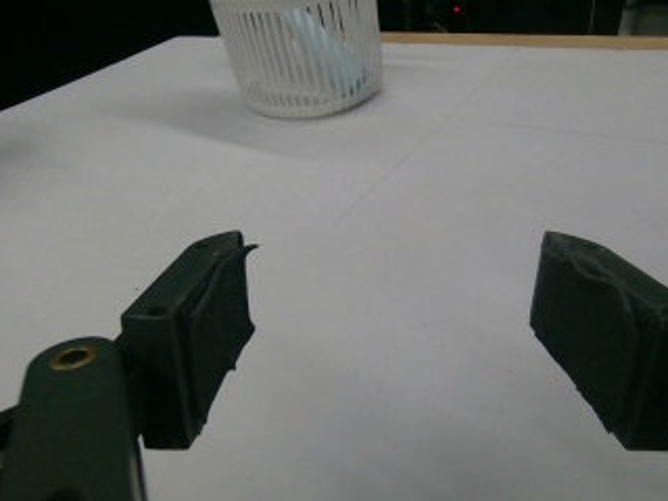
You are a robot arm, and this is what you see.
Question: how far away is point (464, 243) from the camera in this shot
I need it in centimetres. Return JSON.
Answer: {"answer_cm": 21.3}

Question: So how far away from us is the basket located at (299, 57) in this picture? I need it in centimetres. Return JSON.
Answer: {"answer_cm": 31.9}

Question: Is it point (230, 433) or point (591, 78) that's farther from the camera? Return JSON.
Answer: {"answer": "point (591, 78)"}

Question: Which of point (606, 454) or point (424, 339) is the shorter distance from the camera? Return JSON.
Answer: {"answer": "point (606, 454)"}

